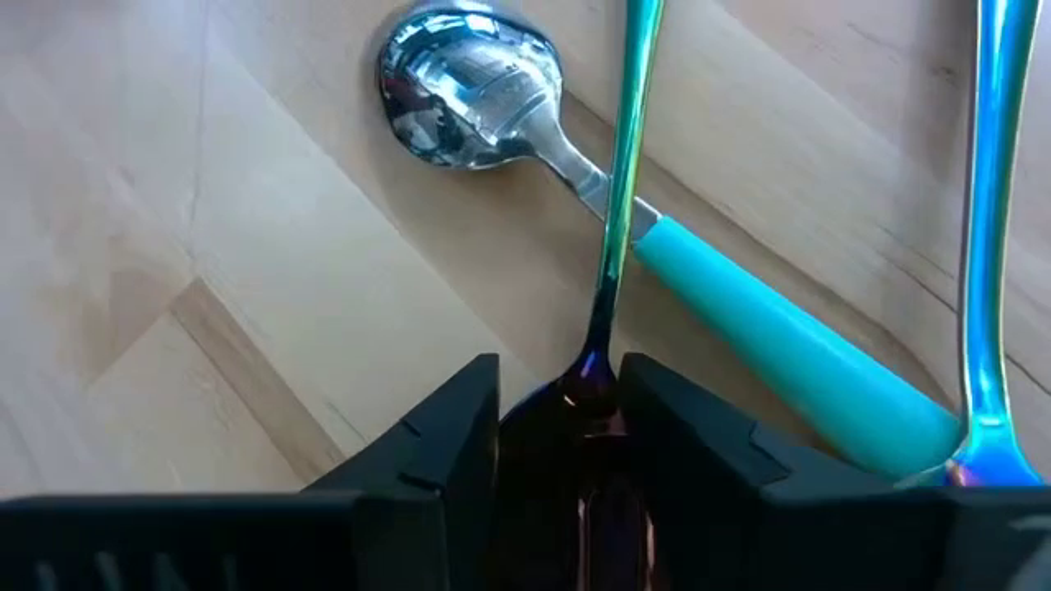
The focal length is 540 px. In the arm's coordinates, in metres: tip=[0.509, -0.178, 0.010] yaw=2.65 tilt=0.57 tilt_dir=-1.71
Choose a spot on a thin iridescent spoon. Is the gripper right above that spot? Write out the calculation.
Thin iridescent spoon: pixel (987, 462)
Spot straight below the gripper: (576, 384)
Error right in the picture ≈ 0.069 m
Error up in the picture ≈ -0.012 m
Picture right, in the arm's axes = (cos(yaw), sin(yaw)) = (cos(2.65), sin(2.65)) = (-0.882, 0.472)
Picture up, in the arm's axes = (-sin(yaw), cos(yaw)) = (-0.472, -0.882)
Move = error right × picture right + error up × picture up = 0.069 × (-0.882, 0.472) + (-0.012) × (-0.472, -0.882) = (-0.055, 0.043) m
Goal = tip + move = (0.509, -0.178) + (-0.055, 0.043) = (0.454, -0.135) m
Length of the move = √((-0.055)² + 0.043²) = 0.070 m
Lined up (within 0.02 m)? 0.070 ≥ 0.02, so no
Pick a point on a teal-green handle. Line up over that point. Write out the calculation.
Teal-green handle: pixel (871, 412)
Spot straight below the gripper: (576, 384)
Error right in the picture ≈ 0.052 m
Error up in the picture ≈ -0.005 m
Picture right, in the arm's axes = (cos(yaw), sin(yaw)) = (cos(2.65), sin(2.65)) = (-0.882, 0.472)
Picture up, in the arm's axes = (-sin(yaw), cos(yaw)) = (-0.472, -0.882)
Move = error right × picture right + error up × picture up = 0.052 × (-0.882, 0.472) + (-0.005) × (-0.472, -0.882) = (-0.044, 0.029) m
Goal = tip + move = (0.509, -0.178) + (-0.044, 0.029) = (0.465, -0.149) m
Length of the move = √((-0.044)² + 0.029²) = 0.053 m
Lined up before moving (within 0.02 m)? 0.053 ≥ 0.02, so no
